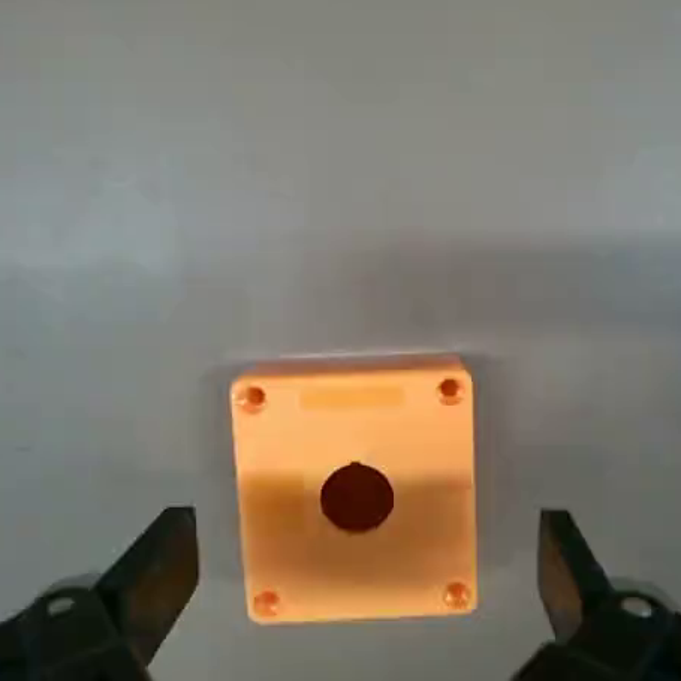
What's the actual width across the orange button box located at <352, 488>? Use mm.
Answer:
71
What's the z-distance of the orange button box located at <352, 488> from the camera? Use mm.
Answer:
175
